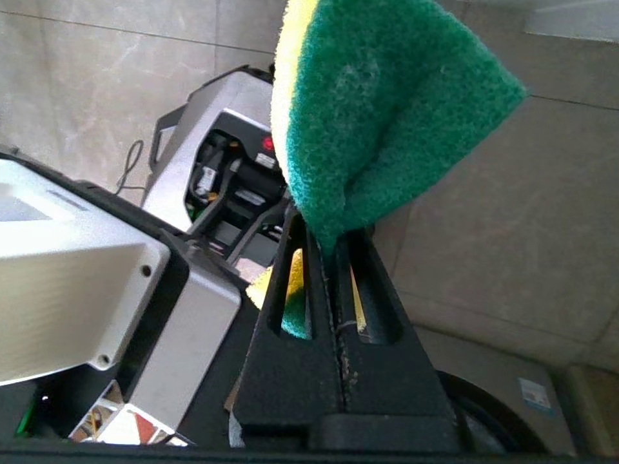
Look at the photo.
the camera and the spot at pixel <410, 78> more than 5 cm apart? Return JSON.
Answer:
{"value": true}
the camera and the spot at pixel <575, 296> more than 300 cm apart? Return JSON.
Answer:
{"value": false}
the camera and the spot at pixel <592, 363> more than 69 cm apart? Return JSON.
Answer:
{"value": true}
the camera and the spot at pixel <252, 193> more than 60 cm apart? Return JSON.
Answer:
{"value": true}
